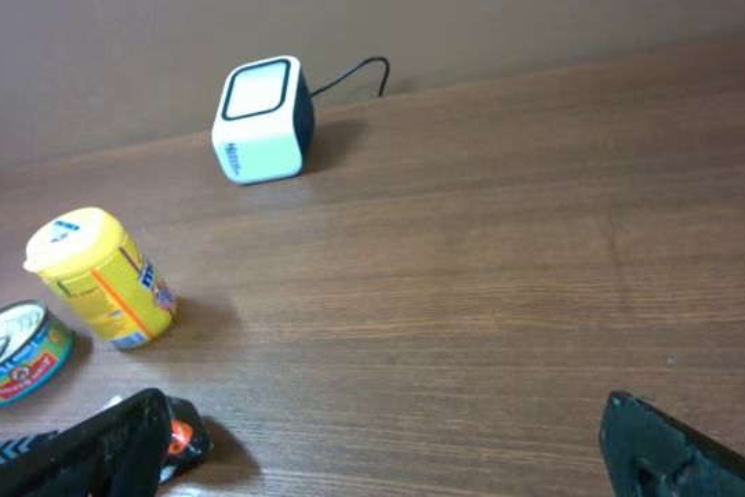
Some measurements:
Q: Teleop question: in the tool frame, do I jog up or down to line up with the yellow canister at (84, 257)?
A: Shift down.
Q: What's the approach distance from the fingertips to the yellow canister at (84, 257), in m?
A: 0.173 m from the fingertips.
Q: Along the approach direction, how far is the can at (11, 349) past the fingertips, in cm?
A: 17.4 cm along the approach axis.
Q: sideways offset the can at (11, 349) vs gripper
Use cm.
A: About 25.9 cm left.
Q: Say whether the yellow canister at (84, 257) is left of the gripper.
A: yes
